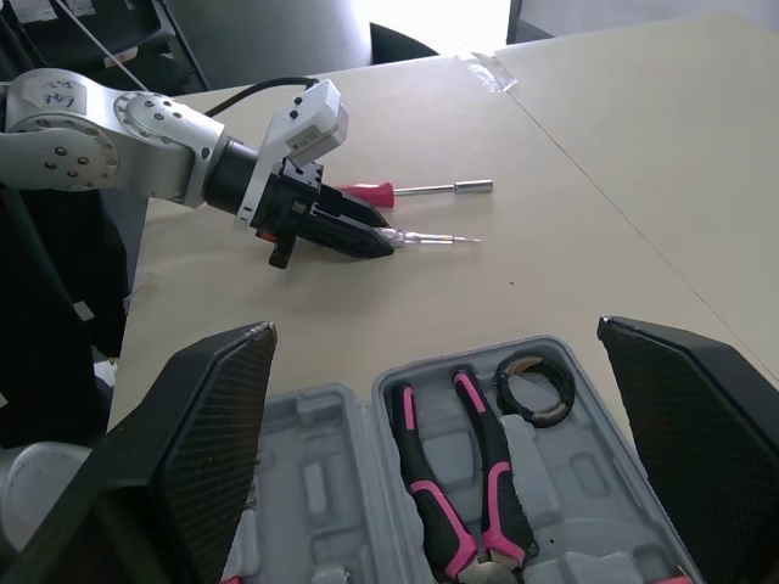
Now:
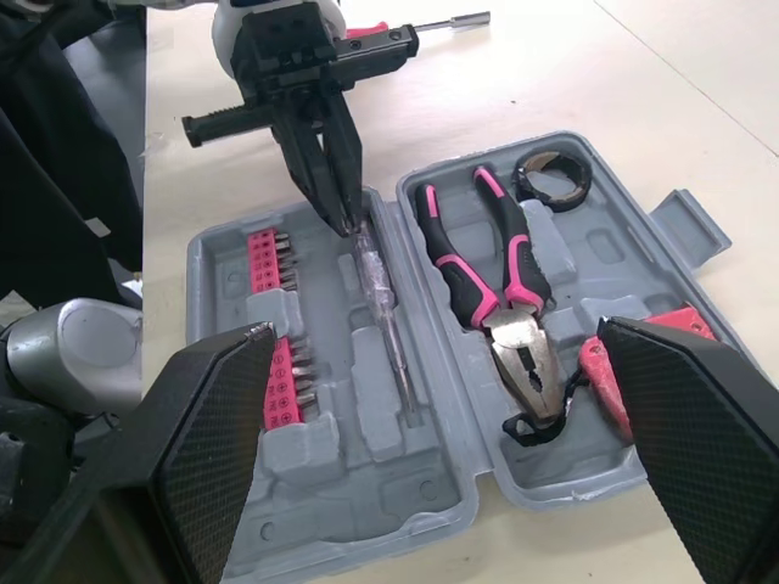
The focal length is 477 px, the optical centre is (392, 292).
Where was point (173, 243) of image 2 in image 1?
hidden
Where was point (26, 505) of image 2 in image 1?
out of view
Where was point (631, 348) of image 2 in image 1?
on the gripper
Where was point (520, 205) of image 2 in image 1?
[501, 421]
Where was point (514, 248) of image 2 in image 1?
[494, 480]
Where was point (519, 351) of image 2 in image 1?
out of view
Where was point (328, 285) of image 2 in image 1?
[290, 503]
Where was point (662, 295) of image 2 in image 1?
[652, 545]
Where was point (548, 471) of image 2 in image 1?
out of view
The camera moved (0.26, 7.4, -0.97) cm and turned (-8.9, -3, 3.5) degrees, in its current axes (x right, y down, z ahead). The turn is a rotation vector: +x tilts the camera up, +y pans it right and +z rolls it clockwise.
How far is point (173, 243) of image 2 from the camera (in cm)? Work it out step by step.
Match in image 1: hidden, so can't triangulate
Estimated depth ≈ 31.1 cm
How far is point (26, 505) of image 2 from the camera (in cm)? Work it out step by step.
Match in image 1: out of view, so can't triangulate
Estimated depth ≈ 26.7 cm
